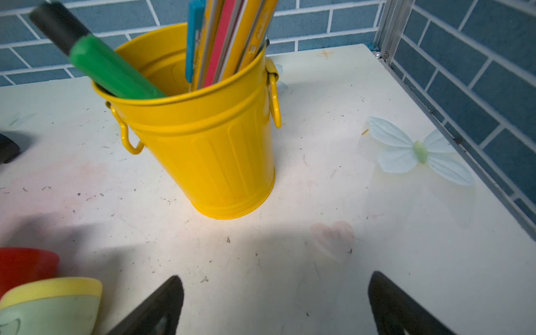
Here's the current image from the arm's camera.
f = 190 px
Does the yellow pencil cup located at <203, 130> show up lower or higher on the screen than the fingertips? Higher.
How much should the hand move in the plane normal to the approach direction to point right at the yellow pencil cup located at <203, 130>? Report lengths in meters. 0.036 m left and 0.062 m up.
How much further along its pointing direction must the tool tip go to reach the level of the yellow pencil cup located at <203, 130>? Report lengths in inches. 1.4 in.
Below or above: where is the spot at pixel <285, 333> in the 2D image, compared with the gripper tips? Below.
